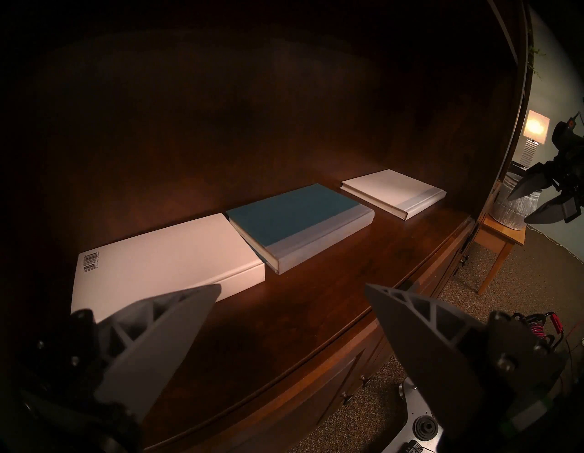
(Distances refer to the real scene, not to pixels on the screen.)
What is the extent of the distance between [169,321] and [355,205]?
422 mm

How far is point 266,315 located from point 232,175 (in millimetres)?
245

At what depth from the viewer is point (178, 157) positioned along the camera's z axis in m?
0.317

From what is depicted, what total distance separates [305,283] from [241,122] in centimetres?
27.3

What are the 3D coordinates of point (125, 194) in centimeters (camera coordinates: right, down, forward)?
(-23.9, -4.8, 29.3)

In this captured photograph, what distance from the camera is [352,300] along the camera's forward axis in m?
0.291

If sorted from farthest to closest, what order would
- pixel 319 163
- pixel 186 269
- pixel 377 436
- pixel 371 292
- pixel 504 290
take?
pixel 504 290 → pixel 377 436 → pixel 319 163 → pixel 186 269 → pixel 371 292

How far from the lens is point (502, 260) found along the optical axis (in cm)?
111.9

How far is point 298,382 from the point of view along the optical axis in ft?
0.681

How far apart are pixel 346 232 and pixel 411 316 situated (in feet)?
1.082

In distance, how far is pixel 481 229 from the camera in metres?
1.163

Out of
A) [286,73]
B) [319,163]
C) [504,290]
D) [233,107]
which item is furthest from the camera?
[504,290]

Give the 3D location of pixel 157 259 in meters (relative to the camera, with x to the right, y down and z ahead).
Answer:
(-0.181, 0.044, 0.284)

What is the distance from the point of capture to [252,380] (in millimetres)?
202

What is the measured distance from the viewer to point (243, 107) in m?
0.339

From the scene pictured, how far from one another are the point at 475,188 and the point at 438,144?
155 mm

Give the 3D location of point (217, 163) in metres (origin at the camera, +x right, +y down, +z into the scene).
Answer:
(-0.122, -0.107, 0.360)

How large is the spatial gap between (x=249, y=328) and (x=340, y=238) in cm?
22.0

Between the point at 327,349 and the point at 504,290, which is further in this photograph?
the point at 504,290

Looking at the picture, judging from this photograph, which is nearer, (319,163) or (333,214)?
(333,214)

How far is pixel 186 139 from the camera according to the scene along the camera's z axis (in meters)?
0.311

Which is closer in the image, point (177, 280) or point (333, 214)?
point (177, 280)

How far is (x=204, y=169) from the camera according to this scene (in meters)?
0.350
